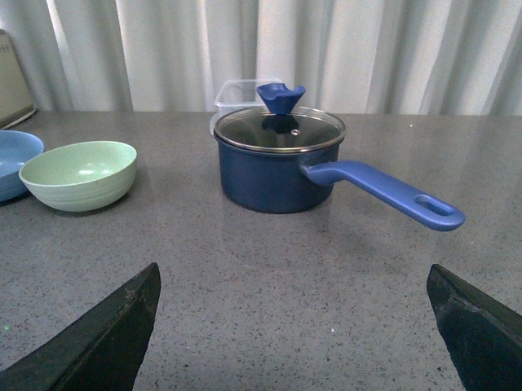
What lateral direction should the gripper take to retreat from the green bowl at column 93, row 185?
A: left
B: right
B: right

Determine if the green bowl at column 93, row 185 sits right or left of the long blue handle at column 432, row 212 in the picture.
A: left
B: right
A: left

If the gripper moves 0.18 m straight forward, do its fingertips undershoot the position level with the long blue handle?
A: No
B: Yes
A: No

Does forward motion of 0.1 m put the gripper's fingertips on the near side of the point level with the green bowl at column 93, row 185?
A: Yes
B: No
A: Yes

